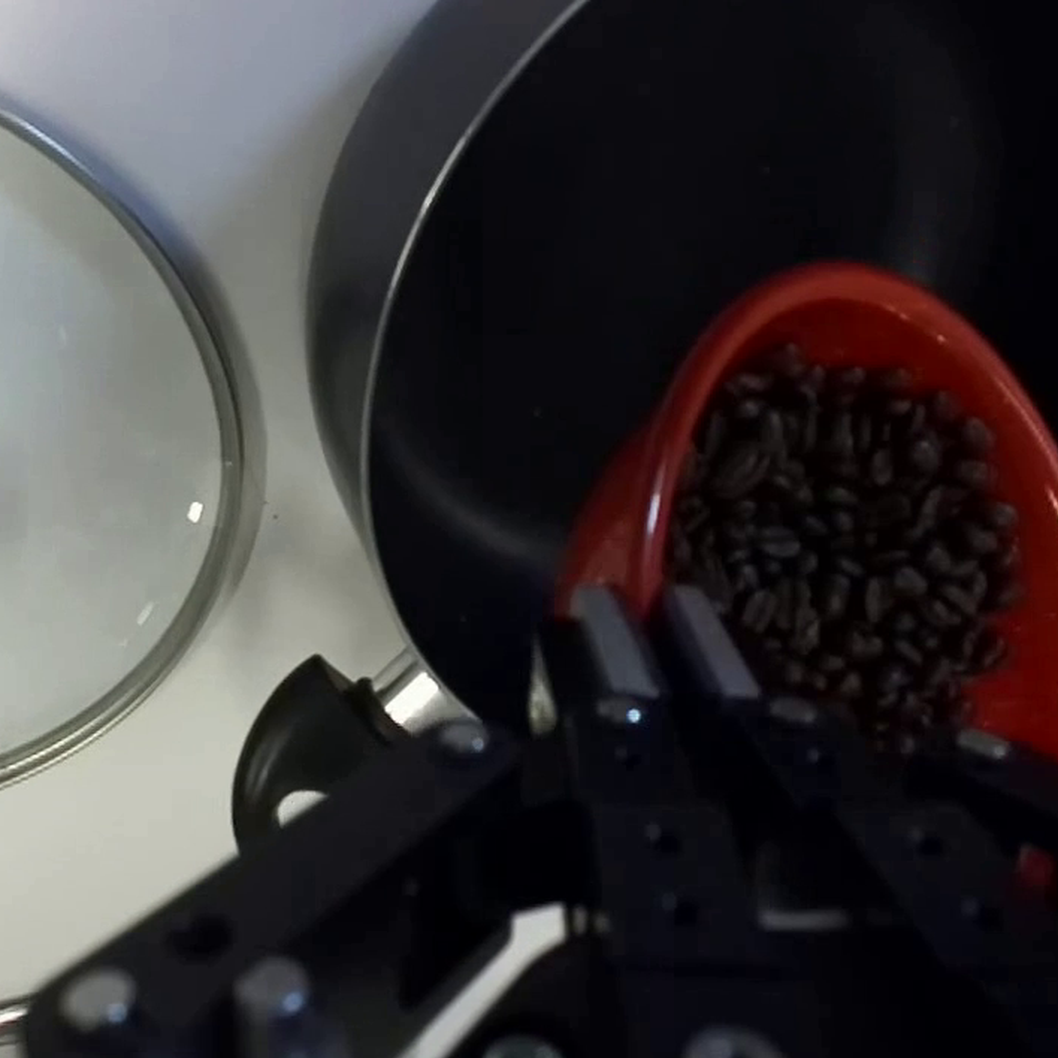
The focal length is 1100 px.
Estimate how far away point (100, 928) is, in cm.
44.5
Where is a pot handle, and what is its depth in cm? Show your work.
Pixel: (332, 722)
Edges: (232, 781), (422, 665)
Apparent span = sqrt((422 - 232)^2 + (781 - 665)^2) = 223 px
True span: about 5.8 cm
Depth = focal length * true span / apparent span = 1100 * 5.8 / 223 = 28.6 cm
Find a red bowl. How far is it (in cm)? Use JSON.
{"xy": [862, 319], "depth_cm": 21.4}
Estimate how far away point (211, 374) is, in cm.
33.2
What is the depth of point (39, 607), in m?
0.358
